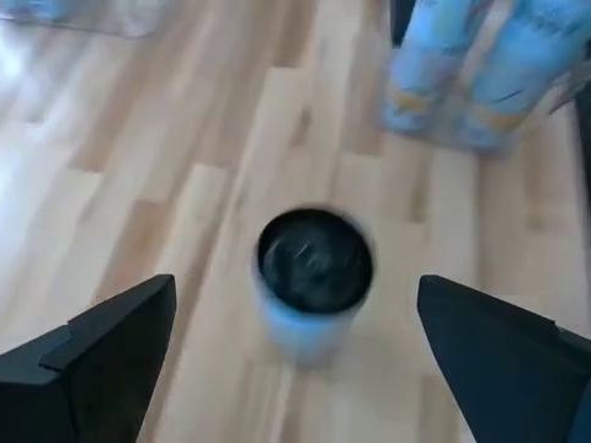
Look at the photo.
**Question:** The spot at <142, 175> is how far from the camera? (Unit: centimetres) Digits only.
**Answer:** 37.7

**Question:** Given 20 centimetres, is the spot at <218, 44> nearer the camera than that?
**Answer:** no

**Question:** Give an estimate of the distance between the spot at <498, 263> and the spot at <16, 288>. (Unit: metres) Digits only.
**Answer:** 0.410

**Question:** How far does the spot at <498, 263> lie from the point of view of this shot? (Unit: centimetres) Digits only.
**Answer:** 34.7

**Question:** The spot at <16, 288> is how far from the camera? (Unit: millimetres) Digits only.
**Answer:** 322

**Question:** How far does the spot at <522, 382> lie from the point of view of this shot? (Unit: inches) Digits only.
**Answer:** 2.9

